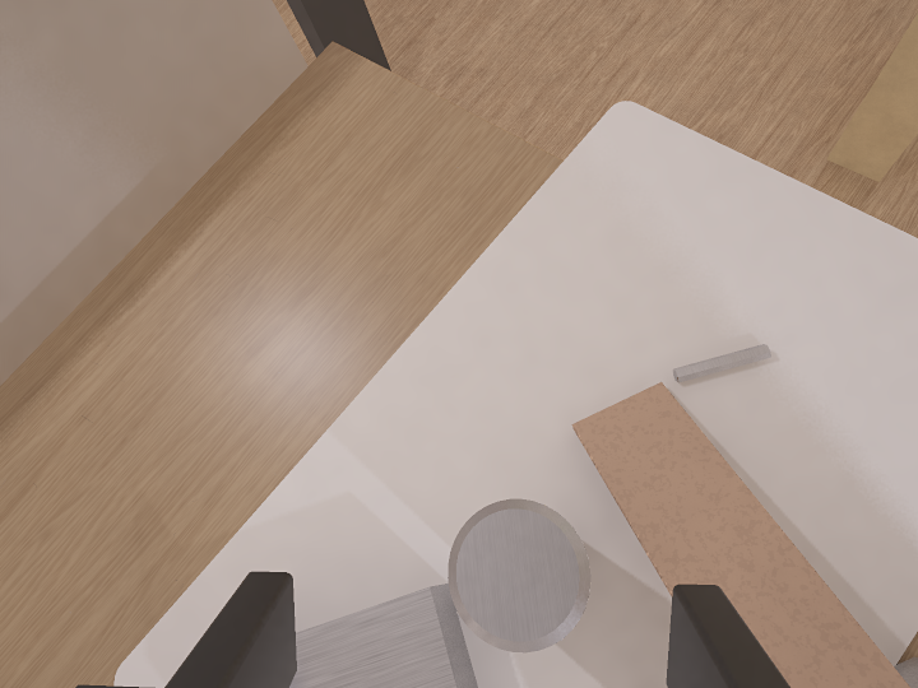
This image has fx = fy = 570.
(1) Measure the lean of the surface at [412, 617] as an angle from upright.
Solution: 90 deg.
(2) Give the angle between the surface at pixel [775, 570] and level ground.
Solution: 25 deg.
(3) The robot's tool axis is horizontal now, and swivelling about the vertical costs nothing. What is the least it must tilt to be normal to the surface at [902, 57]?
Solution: 0 deg.
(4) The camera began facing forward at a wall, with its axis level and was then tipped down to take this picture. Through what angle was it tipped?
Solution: 67 deg.
